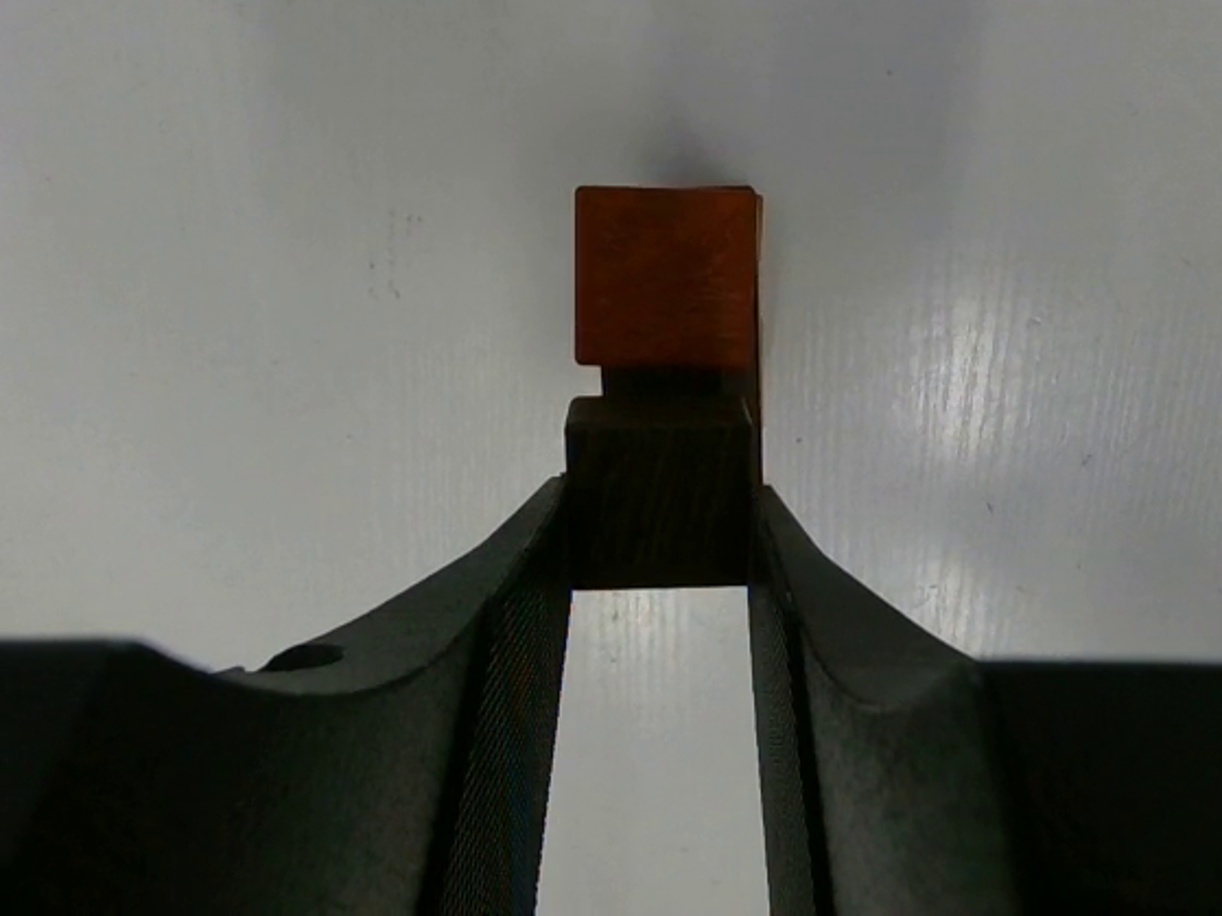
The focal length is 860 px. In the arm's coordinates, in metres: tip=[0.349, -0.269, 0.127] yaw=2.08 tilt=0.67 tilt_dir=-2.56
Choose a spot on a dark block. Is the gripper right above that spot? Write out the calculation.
Dark block: pixel (659, 499)
Where the gripper would land: (662, 498)
Error right in the image: about 0.000 m
Error up in the image: about 0.002 m
Image right, in the arm's axes = (cos(yaw), sin(yaw)) = (cos(2.08), sin(2.08)) = (-0.487, 0.873)
Image up, in the arm's axes = (-sin(yaw), cos(yaw)) = (-0.873, -0.487)
Move = error right * image right + error up * image up = 0.000 * (-0.487, 0.873) + 0.002 * (-0.873, -0.487) = (-0.002, -0.001) m
Goal = tip + move = (0.349, -0.269) + (-0.002, -0.001) = (0.347, -0.270) m
Distance to move = sqrt((-0.002)^2 + (-0.001)^2) = 0.002 m
Lined up (within 0.02 m)? 0.002 < 0.02, so yes
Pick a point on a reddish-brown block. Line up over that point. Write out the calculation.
Reddish-brown block: pixel (667, 254)
Where the gripper would land: (662, 498)
Error right in the image: about 0.000 m
Error up in the image: about 0.041 m
Image right, in the arm's axes = (cos(yaw), sin(yaw)) = (cos(2.08), sin(2.08)) = (-0.487, 0.873)
Image up, in the arm's axes = (-sin(yaw), cos(yaw)) = (-0.873, -0.487)
Move = error right * image right + error up * image up = 0.000 * (-0.487, 0.873) + 0.041 * (-0.873, -0.487) = (-0.036, -0.020) m
Goal = tip + move = (0.349, -0.269) + (-0.036, -0.020) = (0.313, -0.289) m
Distance to move = sqrt((-0.036)^2 + (-0.020)^2) = 0.041 m
Already lined up (within 0.02 m)? 0.041 >= 0.02, so no
